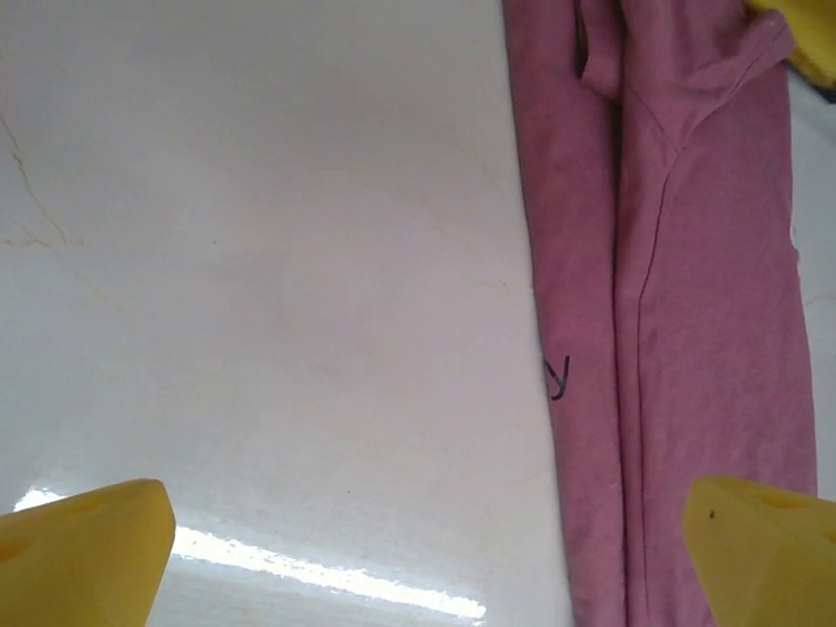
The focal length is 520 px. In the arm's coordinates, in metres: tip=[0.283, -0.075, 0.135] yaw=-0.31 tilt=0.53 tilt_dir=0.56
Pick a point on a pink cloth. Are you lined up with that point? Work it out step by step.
Pink cloth: at (703, 301)
Where the gripper would land: (321, 388)
Gap right in the image ≈ 0.196 m
Gap up in the image ≈ 0.029 m
Image right, in the arm's axes = (cos(yaw), sin(yaw)) = (cos(-0.31), sin(-0.31)) = (0.952, -0.305)
Image up, in the arm's axes = (-sin(yaw), cos(yaw)) = (0.305, 0.952)
Move = gap right * image right + gap up * image up = 0.196 * (0.952, -0.305) + 0.029 * (0.305, 0.952) = (0.195, -0.032) m
Goal = tip + move = (0.283, -0.075) + (0.195, -0.032) = (0.478, -0.107) m
Length of the move = sqrt(0.195^2 + (-0.032)^2) = 0.198 m
Lined up (within 0.02 m)? 0.198 >= 0.02, so no
